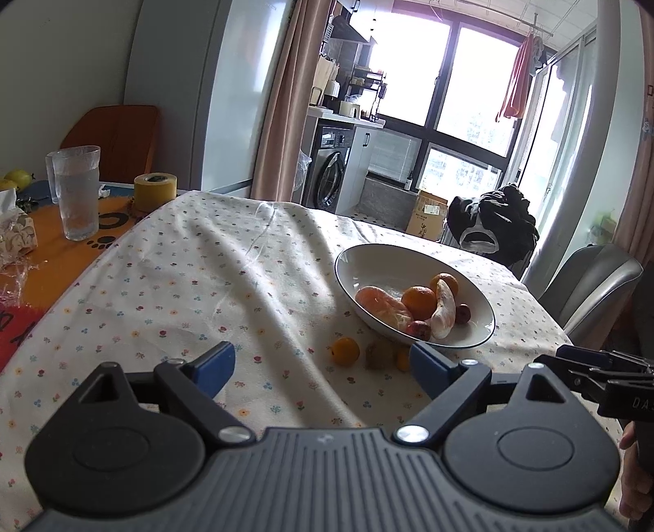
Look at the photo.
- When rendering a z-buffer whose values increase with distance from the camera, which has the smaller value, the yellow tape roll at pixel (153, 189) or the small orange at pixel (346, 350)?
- The small orange.
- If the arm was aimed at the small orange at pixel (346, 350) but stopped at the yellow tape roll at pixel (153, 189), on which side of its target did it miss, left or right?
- Left.
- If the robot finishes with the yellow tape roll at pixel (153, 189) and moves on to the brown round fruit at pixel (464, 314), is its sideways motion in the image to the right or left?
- Right.
